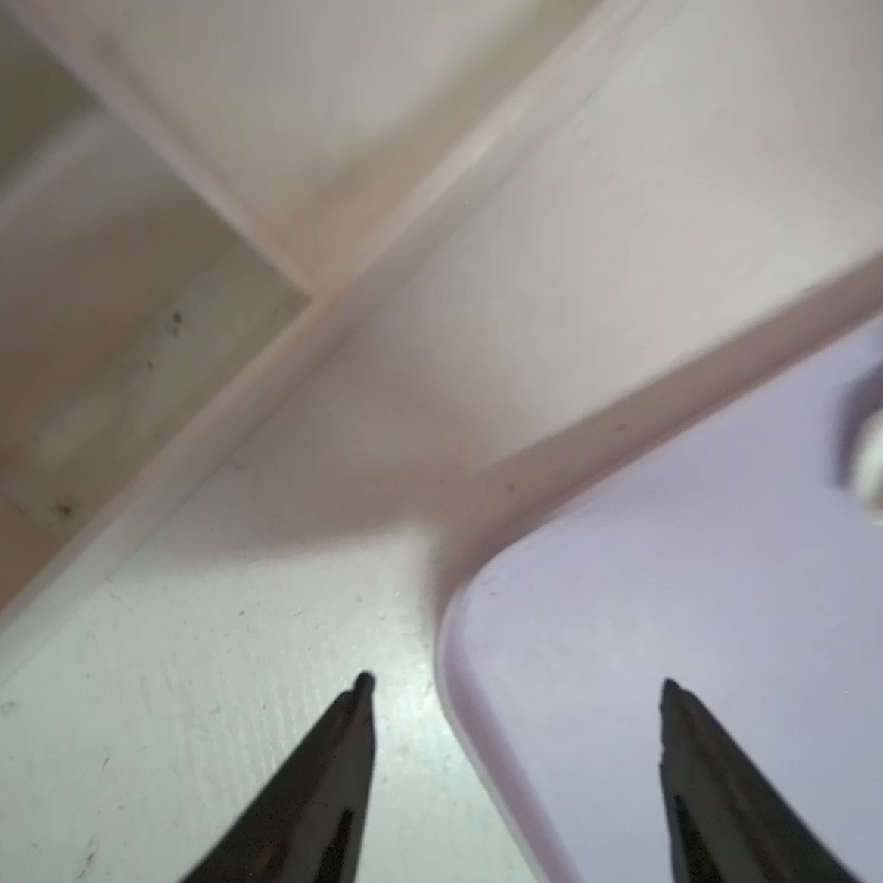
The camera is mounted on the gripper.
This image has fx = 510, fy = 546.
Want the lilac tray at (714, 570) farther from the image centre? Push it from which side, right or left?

left

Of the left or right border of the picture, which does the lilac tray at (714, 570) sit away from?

left

